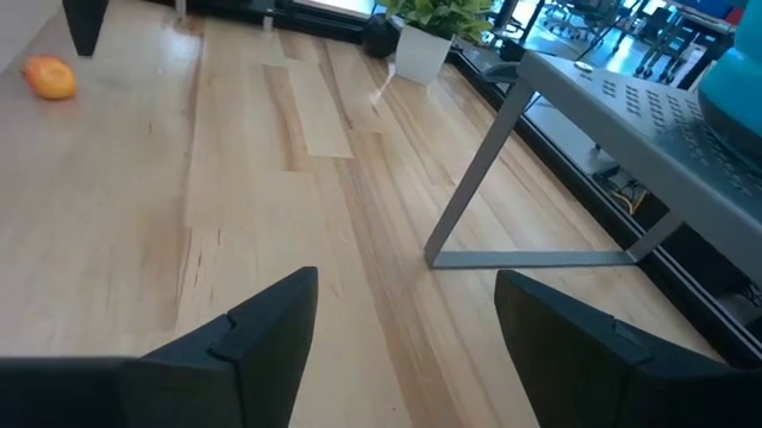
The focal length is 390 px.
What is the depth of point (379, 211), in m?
0.310
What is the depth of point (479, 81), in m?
0.590
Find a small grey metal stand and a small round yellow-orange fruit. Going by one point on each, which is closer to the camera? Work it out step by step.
Small grey metal stand: pixel (638, 117), depth ≈ 15.1 cm
Small round yellow-orange fruit: pixel (51, 81), depth ≈ 28.5 cm
Depths: 15.1 < 28.5
Closer: small grey metal stand
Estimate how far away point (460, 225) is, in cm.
32.7
